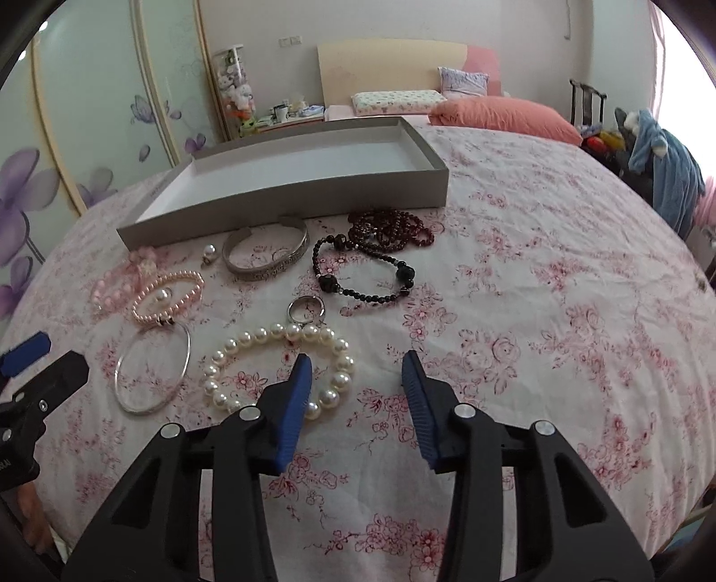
camera to the point at [233, 152] distance pls
(1) 0.125 m (2) 0.345 m (3) 0.208 m
(2)
Not the pixel distance, the real one: how far is the point at [337, 374] from the point at [339, 151]?
(1) 0.464 m (2) 0.296 m (3) 0.188 m
(2)
How far is the point at [332, 62] from me, looking through this camera?
(1) 1.555 m (2) 2.300 m (3) 1.051 m
(1)
Give the 3D distance separating the point at [233, 152] and the point at [332, 62].
(1) 3.844 m (2) 2.729 m (3) 1.938 m
(3)
Distance between the point at [349, 95] and the point at [422, 498] please
(1) 1.210 m (2) 4.428 m (3) 2.315 m (4) 0.633 m
(3)
The point at [337, 374] nearer to the lens than the point at [422, 498]?
(1) No (2) Yes
(1)
Which object, the point at [570, 280] or the point at [349, 95], has more distance to the camera?
(1) the point at [570, 280] (2) the point at [349, 95]
(2)
How far does the camera sit from the point at [339, 151]?
(1) 0.197 m (2) 0.324 m (3) 0.534 m
(2)
